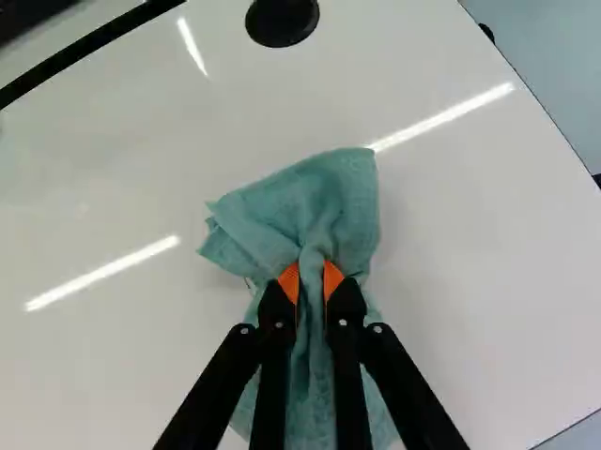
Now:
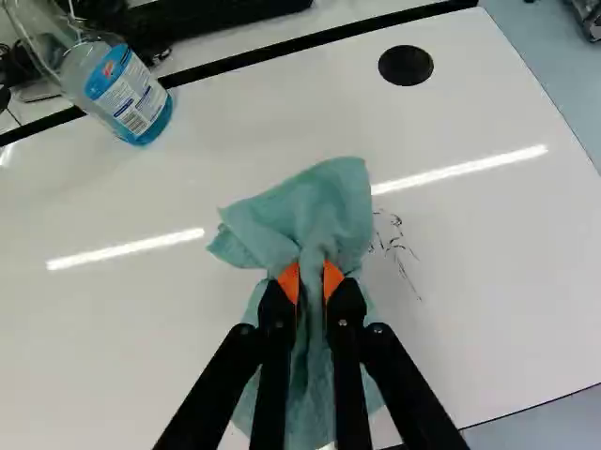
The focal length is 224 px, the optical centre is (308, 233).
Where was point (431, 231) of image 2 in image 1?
hidden
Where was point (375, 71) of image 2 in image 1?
[245, 36]
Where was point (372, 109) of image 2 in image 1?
[242, 91]
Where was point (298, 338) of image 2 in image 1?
moved
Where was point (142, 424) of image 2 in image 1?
out of view
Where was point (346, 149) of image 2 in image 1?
[212, 157]
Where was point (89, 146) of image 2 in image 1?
out of view
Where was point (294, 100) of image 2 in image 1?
[137, 97]
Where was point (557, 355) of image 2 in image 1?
[519, 403]
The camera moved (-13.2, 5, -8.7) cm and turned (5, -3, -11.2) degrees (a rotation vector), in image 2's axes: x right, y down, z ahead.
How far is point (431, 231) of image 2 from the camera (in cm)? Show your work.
Match in image 1: hidden, so can't triangulate
Estimated depth ≈ 29.6 cm
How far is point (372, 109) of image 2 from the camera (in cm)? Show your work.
Match in image 1: (242, 91)
Lens distortion: small
Without the rotation = (242, 91) rotated by (-5, 3, 11.2) degrees = (283, 110)
Parallax in x = 283 − 372 = -89 px
Pixels from centre = 283 − 308 = -25 px
Depth = (focal length × move right − pixels from centre × move ahead) / parallax = (224 × (-13.2) − (-25) × (-8.7)) / (-89) = (-2956.8 − 217.5) / (-89) = -3174.3 / (-89) = 35.7 cm
